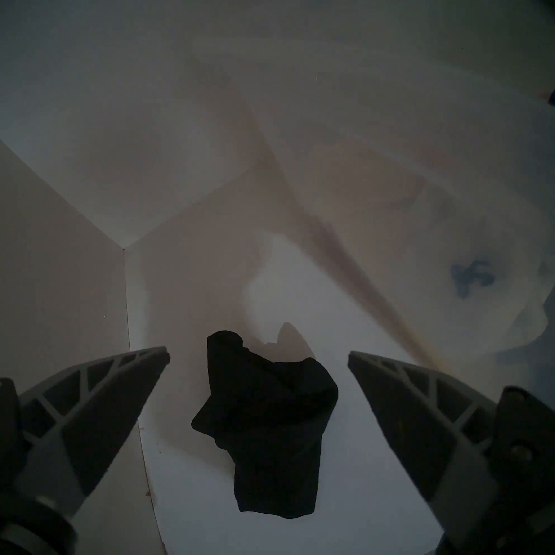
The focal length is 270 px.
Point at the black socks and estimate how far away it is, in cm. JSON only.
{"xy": [266, 418], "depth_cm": 21.2}
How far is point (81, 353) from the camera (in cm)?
28.0
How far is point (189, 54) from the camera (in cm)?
30.8
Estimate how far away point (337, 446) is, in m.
0.206
